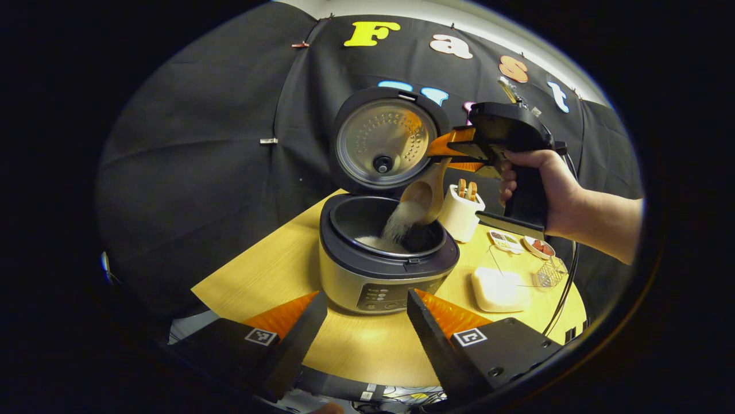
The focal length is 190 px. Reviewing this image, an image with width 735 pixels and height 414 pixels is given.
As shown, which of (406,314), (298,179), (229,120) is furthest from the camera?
(298,179)

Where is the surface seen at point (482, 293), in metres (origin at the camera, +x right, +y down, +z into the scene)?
(0.254, 0.206, 0.309)

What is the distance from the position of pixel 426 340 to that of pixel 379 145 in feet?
1.181

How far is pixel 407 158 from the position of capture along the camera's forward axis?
0.372m

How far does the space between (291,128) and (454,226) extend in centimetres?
87.6

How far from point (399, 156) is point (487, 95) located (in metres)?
0.752

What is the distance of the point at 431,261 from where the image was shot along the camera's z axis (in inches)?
9.27

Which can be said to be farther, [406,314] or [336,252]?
[406,314]

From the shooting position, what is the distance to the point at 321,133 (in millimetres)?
784

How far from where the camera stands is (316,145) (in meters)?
0.807

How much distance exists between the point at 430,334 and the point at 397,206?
12.60 inches

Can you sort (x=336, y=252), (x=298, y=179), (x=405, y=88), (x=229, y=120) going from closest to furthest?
(x=336, y=252), (x=229, y=120), (x=405, y=88), (x=298, y=179)

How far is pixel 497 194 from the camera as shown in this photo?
72.9cm

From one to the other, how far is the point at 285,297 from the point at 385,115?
0.419 m

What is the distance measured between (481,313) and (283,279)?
432 millimetres

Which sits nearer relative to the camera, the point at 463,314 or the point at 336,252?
the point at 463,314

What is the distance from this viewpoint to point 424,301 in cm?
11.6

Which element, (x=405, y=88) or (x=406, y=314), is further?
(x=405, y=88)

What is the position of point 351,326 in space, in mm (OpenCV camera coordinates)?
(-27, 217, 249)

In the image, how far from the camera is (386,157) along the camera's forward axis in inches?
14.17

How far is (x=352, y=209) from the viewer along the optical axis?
373 millimetres

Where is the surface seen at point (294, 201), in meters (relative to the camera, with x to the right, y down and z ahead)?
(-0.383, -0.058, 0.909)

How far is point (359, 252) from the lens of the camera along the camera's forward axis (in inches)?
9.24
